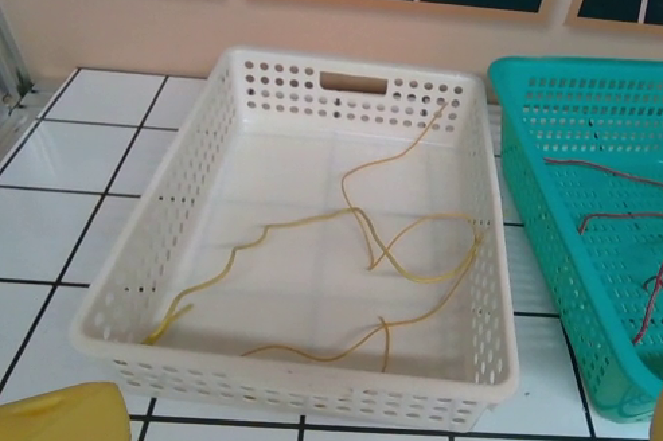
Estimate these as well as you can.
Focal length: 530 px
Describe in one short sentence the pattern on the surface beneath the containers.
White square tiles are separated by dark grid lines.
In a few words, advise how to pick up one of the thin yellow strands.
Pinch it gently and lift slowly
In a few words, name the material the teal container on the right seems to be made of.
Molded plastic
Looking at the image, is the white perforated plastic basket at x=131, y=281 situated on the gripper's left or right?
left
